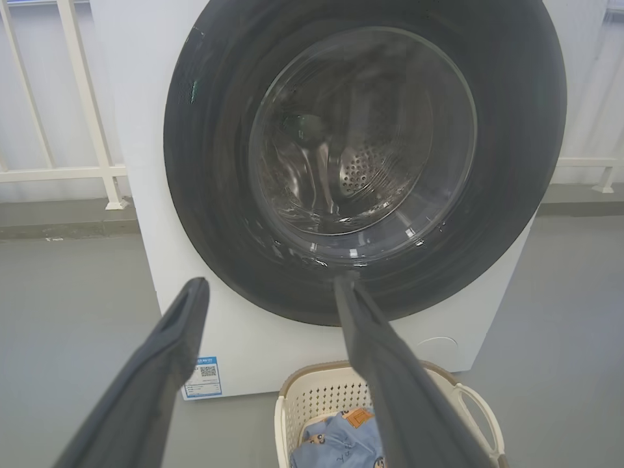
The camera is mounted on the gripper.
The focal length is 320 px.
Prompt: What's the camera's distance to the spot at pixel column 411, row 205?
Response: 49.8 cm

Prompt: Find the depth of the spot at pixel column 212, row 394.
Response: 57.6 cm

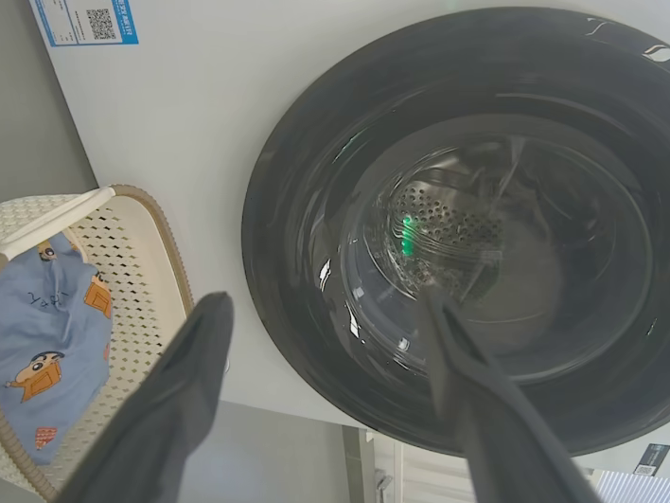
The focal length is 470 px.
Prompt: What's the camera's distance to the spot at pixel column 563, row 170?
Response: 41.0 cm

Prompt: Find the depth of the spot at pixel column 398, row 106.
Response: 36.5 cm

